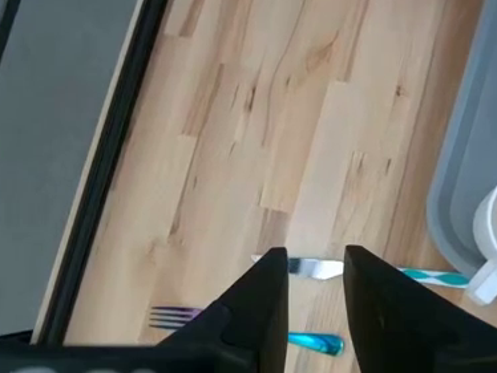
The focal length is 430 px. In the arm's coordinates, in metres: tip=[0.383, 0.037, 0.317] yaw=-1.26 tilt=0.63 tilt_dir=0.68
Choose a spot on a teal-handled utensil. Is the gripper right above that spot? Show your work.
Teal-handled utensil: pixel (437, 276)
Where the gripper would land: (378, 284)
Gap right in the image ≈ 0.053 m
Gap up in the image ≈ 0.006 m
Image right, in the arm's axes = (cos(yaw), sin(yaw)) = (cos(-1.26), sin(-1.26)) = (0.306, -0.952)
Image up, in the arm's axes = (-sin(yaw), cos(yaw)) = (0.952, 0.306)
Move = gap right × image right + gap up × image up = 0.053 × (0.306, -0.952) + 0.006 × (0.952, 0.306) = (0.022, -0.049) m
Goal = tip + move = (0.383, 0.037) + (0.022, -0.049) = (0.405, -0.012) m
Distance to move = √(0.022² + (-0.049)²) = 0.054 m
Lined up (within 0.02 m)? 0.054 ≥ 0.02, so no
